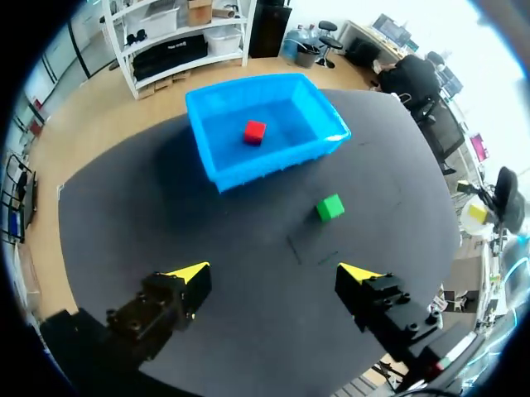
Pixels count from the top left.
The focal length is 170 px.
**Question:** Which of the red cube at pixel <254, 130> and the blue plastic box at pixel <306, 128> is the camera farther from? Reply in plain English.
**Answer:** Of the red cube at pixel <254, 130> and the blue plastic box at pixel <306, 128>, the one sitting further away is the blue plastic box.

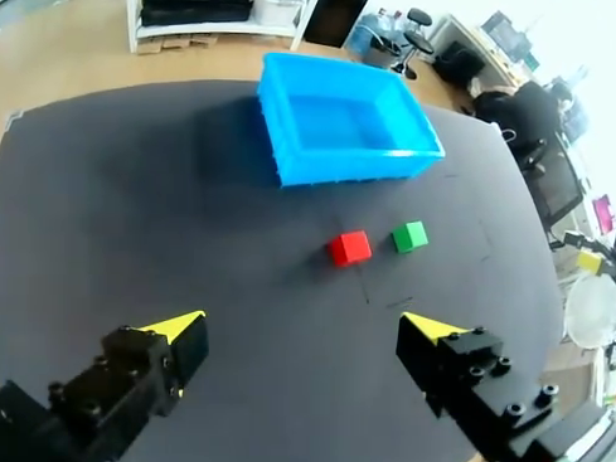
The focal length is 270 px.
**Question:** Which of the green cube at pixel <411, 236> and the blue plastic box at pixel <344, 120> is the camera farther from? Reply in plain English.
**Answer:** Of the green cube at pixel <411, 236> and the blue plastic box at pixel <344, 120>, the one sitting further away is the blue plastic box.

